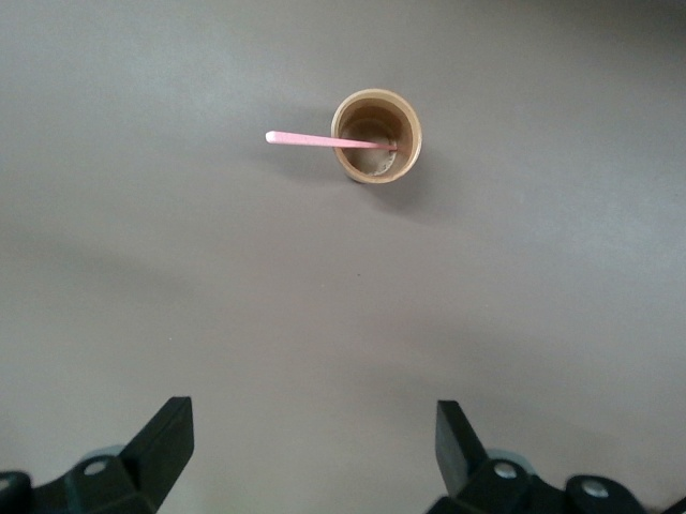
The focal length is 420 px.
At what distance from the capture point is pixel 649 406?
0.543 m

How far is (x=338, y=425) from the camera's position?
1.816 ft

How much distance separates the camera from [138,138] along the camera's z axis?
0.493m

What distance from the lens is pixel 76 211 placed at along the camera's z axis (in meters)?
0.509

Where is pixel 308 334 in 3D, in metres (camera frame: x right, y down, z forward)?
(-0.048, 0.097, 0.532)

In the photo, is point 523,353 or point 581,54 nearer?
point 581,54

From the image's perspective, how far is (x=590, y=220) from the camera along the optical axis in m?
0.502

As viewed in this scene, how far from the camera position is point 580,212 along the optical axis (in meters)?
0.500

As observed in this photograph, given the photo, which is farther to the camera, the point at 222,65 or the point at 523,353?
the point at 523,353

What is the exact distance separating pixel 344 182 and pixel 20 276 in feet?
1.410

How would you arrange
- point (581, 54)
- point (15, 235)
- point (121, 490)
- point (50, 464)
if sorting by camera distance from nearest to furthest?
point (121, 490), point (581, 54), point (15, 235), point (50, 464)

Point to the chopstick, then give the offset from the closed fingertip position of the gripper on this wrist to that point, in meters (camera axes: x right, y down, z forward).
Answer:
(327, 139), offset (-0.005, -0.161, 0.188)

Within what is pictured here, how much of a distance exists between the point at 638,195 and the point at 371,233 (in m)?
0.325

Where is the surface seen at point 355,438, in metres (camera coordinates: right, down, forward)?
(0.013, 0.242, 0.557)

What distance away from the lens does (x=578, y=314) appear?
0.523m

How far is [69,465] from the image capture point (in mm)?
571

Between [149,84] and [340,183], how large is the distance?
9.90 inches

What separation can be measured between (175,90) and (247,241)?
0.639ft
